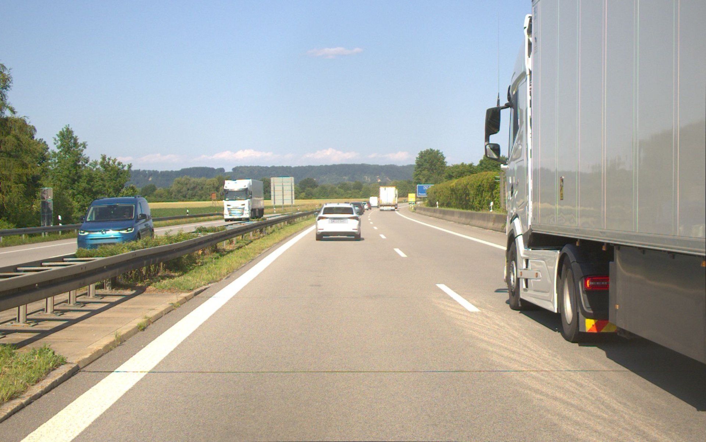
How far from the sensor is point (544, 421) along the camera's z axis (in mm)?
8606

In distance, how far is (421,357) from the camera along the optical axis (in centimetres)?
1201

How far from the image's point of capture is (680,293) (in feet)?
31.3

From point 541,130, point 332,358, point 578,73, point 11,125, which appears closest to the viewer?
point 332,358

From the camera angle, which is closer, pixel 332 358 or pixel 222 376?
pixel 222 376

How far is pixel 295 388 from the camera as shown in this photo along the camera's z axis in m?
10.1

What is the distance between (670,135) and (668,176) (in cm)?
31

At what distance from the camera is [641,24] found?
10.4 meters

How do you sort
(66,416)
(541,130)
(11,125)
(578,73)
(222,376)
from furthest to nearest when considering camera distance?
1. (11,125)
2. (541,130)
3. (578,73)
4. (222,376)
5. (66,416)

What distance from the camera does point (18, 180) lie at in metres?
68.7

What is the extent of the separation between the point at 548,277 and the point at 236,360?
4.81 metres

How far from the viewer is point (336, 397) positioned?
9.61m

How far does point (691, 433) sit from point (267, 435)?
9.08ft

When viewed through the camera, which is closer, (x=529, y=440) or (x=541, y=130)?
(x=529, y=440)

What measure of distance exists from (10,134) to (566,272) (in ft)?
194

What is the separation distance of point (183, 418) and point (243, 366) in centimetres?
267

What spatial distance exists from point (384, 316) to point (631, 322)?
4.99 m

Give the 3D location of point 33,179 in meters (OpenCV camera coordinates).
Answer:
(-17.62, -2.04, 69.98)

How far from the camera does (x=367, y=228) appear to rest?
153ft

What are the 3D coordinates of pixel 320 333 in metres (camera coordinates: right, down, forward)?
(-0.34, 1.30, 14.12)

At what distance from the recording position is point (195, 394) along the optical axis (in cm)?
965

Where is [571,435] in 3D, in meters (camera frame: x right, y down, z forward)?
(1.42, 1.39, 8.06)

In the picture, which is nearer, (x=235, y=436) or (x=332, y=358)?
(x=235, y=436)
